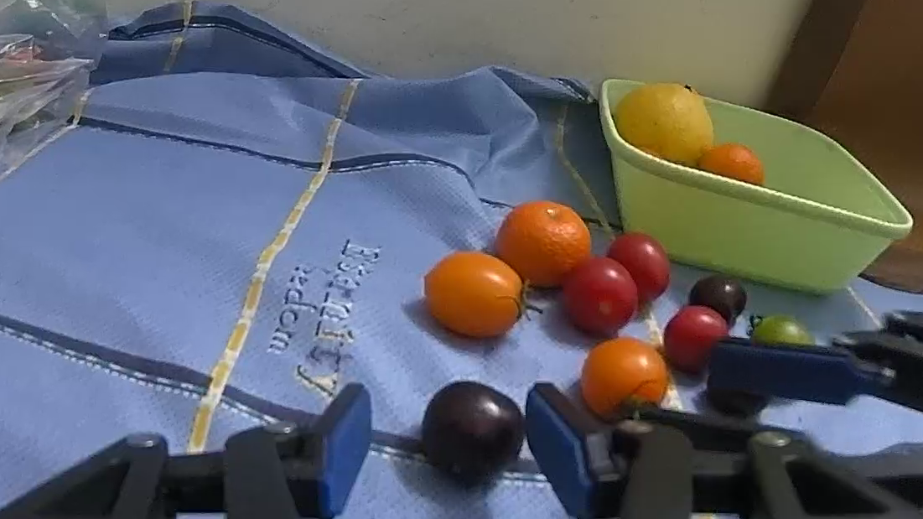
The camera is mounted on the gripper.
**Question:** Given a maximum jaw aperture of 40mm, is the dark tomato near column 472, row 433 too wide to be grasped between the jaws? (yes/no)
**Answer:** no

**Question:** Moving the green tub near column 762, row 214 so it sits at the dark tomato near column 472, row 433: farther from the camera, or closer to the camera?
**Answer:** closer

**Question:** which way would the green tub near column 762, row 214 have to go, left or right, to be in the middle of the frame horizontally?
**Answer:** left

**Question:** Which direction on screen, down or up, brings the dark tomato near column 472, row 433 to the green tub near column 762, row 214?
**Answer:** up

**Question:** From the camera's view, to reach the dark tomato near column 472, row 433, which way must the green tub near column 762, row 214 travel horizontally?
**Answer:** left

